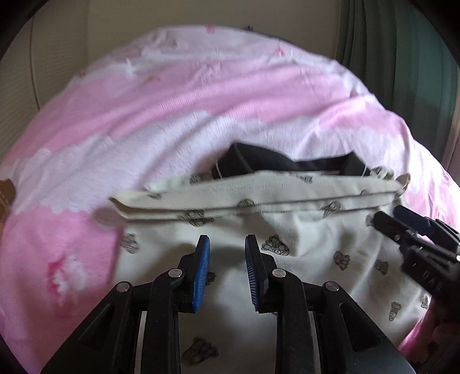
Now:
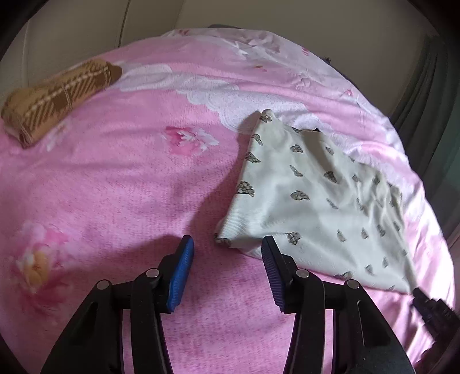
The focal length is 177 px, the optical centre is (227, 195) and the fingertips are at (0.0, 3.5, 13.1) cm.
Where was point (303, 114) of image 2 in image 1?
[204, 129]
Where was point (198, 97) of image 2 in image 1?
[61, 198]
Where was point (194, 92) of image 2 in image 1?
[58, 191]
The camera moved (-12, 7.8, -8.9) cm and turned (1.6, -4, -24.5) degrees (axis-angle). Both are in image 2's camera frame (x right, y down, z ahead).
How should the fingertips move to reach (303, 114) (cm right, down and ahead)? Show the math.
Same point in image 1: (204, 129)
Lens distortion: too large to triangulate
Estimated depth ≈ 27.6 cm
Right of the camera ≈ 13.7 cm
Down from the camera ≈ -14.6 cm
Offset = (right, down, depth) - fingertips = (13.7, -14.6, 27.6) - (0.0, 3.5, 13.1) = (13.7, -18.1, 14.5) cm
Between the fingers? no
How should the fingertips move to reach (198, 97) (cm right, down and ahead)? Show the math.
Same point in image 1: (61, 198)
Lens distortion: too large to triangulate
Estimated depth ≈ 23.6 cm
Right of the camera ≈ -4.4 cm
Down from the camera ≈ -14.8 cm
Offset = (right, down, depth) - fingertips = (-4.4, -14.8, 23.6) - (0.0, 3.5, 13.1) = (-4.4, -18.3, 10.5) cm
Between the fingers? no
